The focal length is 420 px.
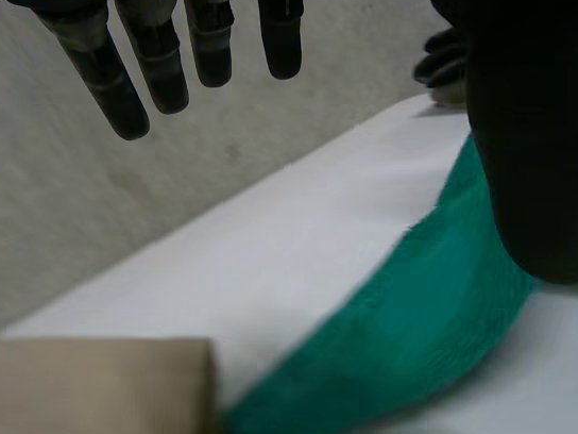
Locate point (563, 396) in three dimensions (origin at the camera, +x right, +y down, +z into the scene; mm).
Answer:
(113, 74, 168)

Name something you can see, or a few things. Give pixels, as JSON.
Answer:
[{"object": "beige garment", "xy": [68, 403]}]

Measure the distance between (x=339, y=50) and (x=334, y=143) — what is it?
0.196 meters

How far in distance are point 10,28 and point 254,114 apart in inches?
14.44

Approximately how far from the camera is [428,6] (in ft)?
3.224

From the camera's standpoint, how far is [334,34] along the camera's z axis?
835 millimetres

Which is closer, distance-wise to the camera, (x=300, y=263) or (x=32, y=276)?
(x=300, y=263)

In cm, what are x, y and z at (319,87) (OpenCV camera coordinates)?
(5.9, -25.2, 82.1)

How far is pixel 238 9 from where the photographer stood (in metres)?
0.720

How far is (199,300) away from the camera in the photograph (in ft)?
1.221

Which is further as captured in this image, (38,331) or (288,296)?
(38,331)

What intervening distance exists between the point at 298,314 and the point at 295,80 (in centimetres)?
60.0

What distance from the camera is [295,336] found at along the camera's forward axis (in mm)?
262

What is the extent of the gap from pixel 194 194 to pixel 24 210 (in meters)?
0.241

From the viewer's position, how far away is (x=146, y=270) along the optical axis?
534mm

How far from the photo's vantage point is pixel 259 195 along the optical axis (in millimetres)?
654

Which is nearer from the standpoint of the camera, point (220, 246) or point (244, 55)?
point (220, 246)

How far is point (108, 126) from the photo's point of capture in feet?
2.018
